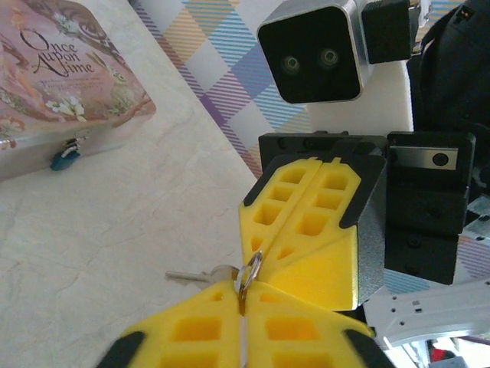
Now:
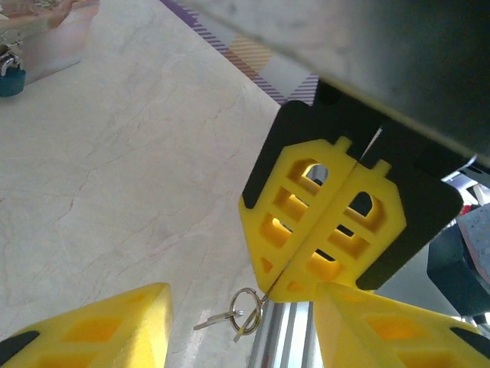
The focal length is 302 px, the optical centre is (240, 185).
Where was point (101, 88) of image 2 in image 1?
[132, 172]
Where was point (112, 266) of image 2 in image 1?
[93, 348]
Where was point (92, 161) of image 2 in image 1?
[105, 239]
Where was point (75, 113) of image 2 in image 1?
[104, 192]
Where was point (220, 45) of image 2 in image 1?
[240, 147]
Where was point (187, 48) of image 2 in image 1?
[212, 147]
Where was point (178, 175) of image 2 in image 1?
[175, 266]
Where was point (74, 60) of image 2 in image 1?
[118, 145]
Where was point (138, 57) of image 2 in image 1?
[170, 149]
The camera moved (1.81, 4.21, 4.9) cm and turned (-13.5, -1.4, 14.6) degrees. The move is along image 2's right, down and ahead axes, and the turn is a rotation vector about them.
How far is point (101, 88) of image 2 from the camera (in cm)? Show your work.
Same point in image 1: (132, 172)
Lens distortion: small
Corrected for the turn = (132, 172) rotated by (13.5, 1.4, -14.6) degrees = (128, 128)
Shift in y = 128 − 88 = 40 px
Pixels from centre = 128 − 185 = -57 px
Depth = (focal length × move down − pixels from centre × move ahead) / shift = (302 × 4.21 − (-57) × 4.9) / 40 = (1271.42 − (-279.3)) / 40 = 1550.72 / 40 = 38.8 cm
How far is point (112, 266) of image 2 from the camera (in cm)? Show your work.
Same point in image 1: (93, 348)
Lens distortion: small
Corrected for the turn = (93, 348) rotated by (13.5, 1.4, -14.6) degrees = (148, 291)
Shift in x = 148 − 112 = 36 px
Pixels from centre = 148 − 240 = -92 px
Depth = (focal length × move right − pixels from centre × move ahead) / shift = (302 × 1.81 − (-92) × 4.9) / 36 = (546.62 − (-450.8)) / 36 = 997.42 / 36 = 27.7 cm
